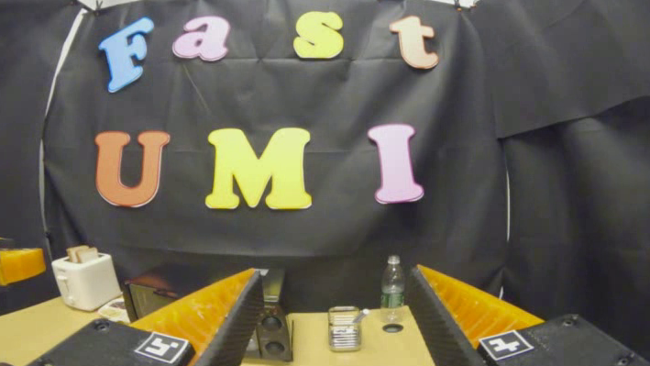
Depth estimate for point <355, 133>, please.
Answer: 98.7 cm.
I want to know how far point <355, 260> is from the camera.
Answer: 92.1 cm.
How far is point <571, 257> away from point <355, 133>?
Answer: 87.5 cm.
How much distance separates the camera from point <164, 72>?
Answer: 92.8 cm.
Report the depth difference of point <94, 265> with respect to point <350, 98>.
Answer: -35.1 cm.
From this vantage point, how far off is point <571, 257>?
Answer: 64.1 cm.
